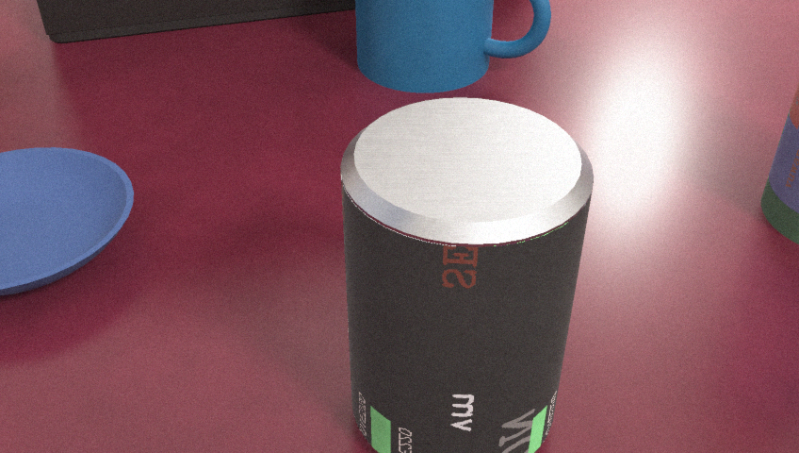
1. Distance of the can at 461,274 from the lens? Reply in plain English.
Approximately 9.0 inches.
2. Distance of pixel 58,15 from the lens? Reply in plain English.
Approximately 21.2 inches.
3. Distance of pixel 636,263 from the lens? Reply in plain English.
Approximately 15.0 inches.
